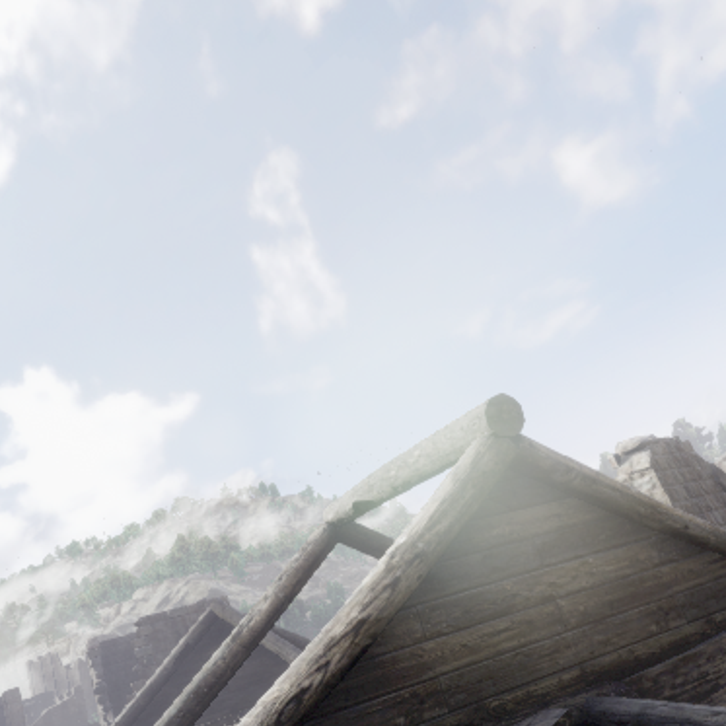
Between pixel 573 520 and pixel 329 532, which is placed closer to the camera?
pixel 573 520

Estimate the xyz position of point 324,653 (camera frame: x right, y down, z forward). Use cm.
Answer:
(-32, 237, 477)

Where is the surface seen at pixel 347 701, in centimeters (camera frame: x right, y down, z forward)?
(-13, 278, 478)

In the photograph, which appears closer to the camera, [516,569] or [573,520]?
[516,569]

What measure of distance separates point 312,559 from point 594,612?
4822 millimetres

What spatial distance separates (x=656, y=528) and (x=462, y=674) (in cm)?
294

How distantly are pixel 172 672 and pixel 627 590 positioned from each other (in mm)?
13962

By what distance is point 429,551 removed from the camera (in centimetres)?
554

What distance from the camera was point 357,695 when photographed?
484cm

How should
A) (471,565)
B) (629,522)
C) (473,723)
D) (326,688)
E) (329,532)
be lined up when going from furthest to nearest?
(329,532), (629,522), (471,565), (473,723), (326,688)

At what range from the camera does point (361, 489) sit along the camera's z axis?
906cm

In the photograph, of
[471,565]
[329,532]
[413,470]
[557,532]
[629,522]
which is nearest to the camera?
[471,565]

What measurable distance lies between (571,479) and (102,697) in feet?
87.3

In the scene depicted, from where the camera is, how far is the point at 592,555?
21.5 ft

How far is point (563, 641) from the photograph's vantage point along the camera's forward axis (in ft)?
19.5

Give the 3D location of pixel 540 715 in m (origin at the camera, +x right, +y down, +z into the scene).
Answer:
(1.42, 2.92, 5.06)

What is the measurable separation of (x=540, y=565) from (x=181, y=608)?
23078mm

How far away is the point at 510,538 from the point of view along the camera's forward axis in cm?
621

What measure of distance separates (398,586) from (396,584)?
25mm

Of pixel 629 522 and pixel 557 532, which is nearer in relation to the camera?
pixel 557 532

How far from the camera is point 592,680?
591cm

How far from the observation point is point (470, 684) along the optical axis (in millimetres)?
5336

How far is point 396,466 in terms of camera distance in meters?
8.05
